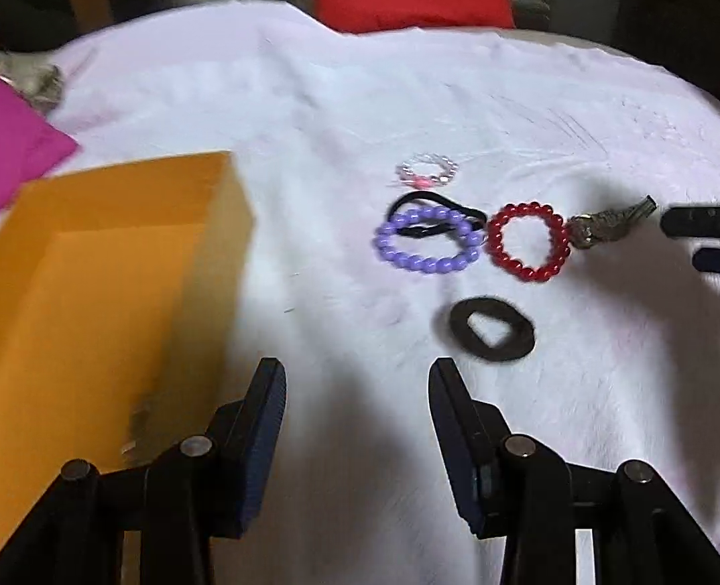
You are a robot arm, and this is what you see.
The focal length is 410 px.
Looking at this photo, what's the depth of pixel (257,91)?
438 mm
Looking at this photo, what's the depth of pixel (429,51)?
477 mm
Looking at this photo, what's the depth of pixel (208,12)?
516 mm
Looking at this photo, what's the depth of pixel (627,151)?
317 mm
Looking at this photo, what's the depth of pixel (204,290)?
193 mm
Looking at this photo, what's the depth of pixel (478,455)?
77 mm
